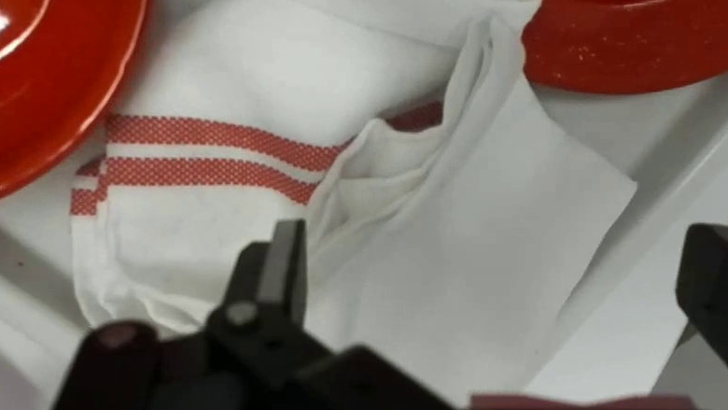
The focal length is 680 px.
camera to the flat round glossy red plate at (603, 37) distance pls 273 mm.
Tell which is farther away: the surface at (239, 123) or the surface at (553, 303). The surface at (553, 303).
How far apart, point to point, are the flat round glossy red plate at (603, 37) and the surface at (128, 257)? 203 mm.
